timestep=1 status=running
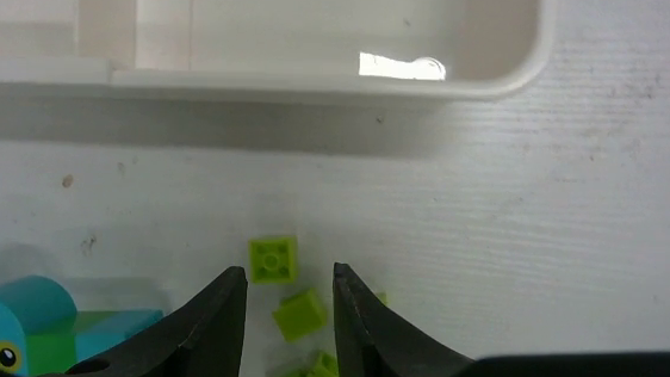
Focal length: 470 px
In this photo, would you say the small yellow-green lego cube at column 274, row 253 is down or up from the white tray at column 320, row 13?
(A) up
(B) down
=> B
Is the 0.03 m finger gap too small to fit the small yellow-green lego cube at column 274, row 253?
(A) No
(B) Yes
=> A
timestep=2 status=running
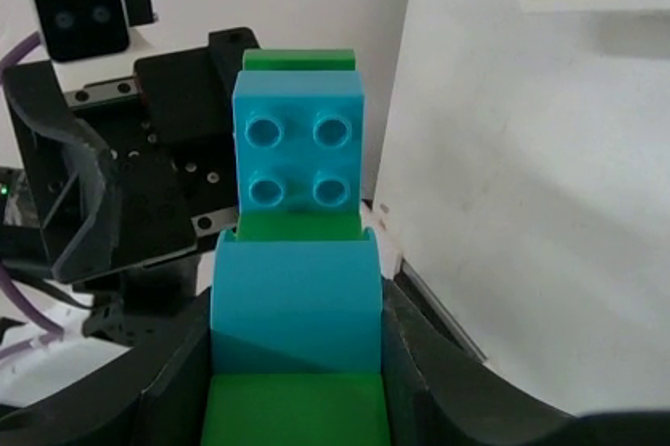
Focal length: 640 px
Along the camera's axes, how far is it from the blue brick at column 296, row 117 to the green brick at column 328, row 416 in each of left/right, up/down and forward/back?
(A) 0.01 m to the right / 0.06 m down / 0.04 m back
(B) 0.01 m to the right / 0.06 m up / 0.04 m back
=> A
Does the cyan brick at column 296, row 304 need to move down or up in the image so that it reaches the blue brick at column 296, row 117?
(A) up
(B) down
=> A
